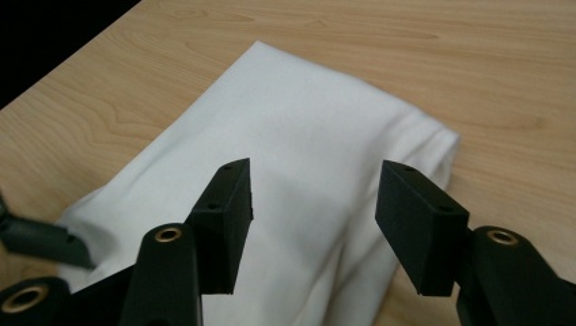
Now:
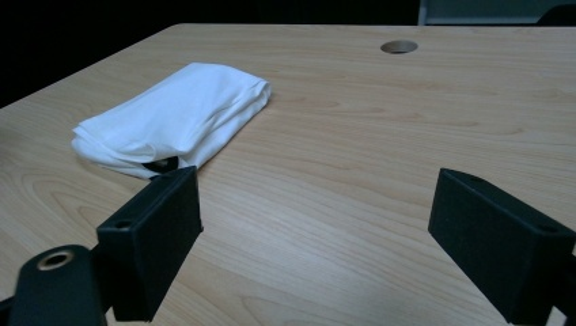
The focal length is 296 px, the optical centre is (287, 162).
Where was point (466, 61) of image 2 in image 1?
out of view
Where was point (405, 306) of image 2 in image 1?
out of view
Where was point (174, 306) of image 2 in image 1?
out of view
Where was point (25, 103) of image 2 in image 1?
[32, 95]
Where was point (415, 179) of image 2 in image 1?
out of view
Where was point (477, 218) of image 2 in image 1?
on the gripper
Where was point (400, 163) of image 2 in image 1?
out of view
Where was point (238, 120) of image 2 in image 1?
hidden
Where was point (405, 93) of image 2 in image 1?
out of view
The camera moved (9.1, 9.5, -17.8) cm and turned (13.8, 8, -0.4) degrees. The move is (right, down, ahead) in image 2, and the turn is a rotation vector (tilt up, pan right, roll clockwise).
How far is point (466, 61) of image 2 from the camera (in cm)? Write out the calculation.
In image 1: out of view, so can't triangulate
Depth ~ 35.2 cm
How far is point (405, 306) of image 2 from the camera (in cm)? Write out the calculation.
In image 1: out of view, so can't triangulate
Depth ~ 16.1 cm
